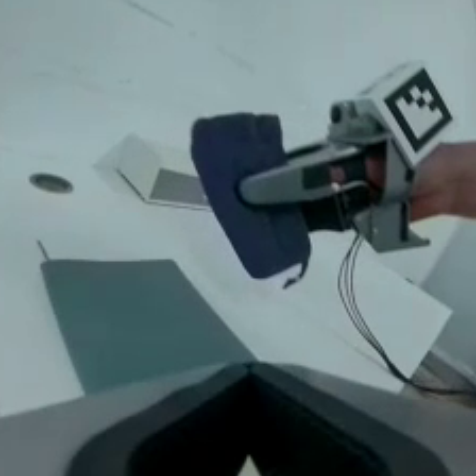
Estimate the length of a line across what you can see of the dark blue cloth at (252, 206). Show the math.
True span ~ 13.5 cm
Endpoints: (229, 116), (270, 274)
Span in the image = sqrt((270 - 229)**2 + (274 - 116)**2) = 163 px
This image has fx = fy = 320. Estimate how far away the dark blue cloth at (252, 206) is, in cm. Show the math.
Depth = focal length * true span / span in the image = 320 * 13.5 / 163 = 26.5 cm
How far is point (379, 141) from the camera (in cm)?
23.5
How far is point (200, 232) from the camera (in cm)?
53.5
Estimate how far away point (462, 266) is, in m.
2.587
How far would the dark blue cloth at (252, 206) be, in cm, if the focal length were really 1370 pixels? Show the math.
Depth = focal length * true span / span in the image = 1370 * 13.5 / 163 = 113.5 cm
